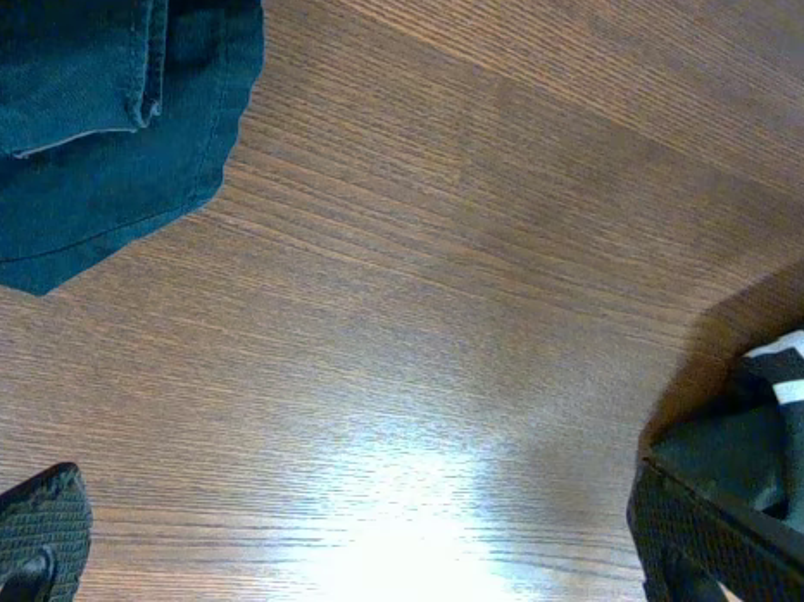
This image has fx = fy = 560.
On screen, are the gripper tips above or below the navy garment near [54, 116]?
below

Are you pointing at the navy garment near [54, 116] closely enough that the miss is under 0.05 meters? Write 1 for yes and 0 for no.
0

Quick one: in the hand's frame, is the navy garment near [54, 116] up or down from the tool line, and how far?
5.3 centimeters up

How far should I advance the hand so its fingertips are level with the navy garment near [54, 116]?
5.7 centimeters

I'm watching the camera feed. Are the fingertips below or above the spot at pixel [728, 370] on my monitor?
below

